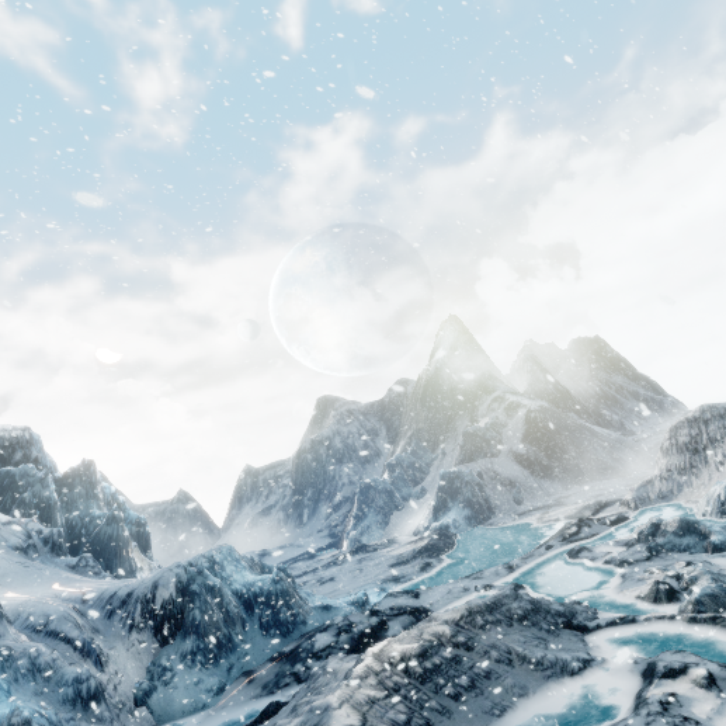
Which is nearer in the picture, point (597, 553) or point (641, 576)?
point (641, 576)

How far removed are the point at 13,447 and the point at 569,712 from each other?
41648mm

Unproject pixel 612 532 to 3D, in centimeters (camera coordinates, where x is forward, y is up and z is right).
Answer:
(2637, -995, 1475)

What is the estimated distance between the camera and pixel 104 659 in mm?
19011

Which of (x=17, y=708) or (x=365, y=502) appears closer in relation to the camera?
(x=17, y=708)

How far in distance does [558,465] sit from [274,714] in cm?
4442

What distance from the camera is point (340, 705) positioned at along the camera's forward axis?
38.2 feet

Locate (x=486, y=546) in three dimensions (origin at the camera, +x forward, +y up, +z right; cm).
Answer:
(3527, -1414, 968)

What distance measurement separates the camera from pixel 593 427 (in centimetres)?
6267

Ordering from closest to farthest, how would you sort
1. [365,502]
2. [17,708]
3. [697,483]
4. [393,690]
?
[393,690] → [17,708] → [697,483] → [365,502]

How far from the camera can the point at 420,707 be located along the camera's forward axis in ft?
38.1

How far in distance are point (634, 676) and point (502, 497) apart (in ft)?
133

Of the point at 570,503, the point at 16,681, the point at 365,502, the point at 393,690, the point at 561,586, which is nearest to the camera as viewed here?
the point at 393,690

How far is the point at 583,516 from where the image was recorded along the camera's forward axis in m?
33.1

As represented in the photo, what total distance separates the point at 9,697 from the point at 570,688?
16.0 meters

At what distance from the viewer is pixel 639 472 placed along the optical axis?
1945 inches

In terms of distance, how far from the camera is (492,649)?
534 inches

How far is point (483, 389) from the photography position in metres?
71.4

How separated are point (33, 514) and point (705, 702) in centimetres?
3814

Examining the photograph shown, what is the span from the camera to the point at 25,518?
3230 cm

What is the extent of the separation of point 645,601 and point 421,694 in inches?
333

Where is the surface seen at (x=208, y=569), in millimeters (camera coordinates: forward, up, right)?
(24906, -10789, -7975)

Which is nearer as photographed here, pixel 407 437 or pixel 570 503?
pixel 570 503
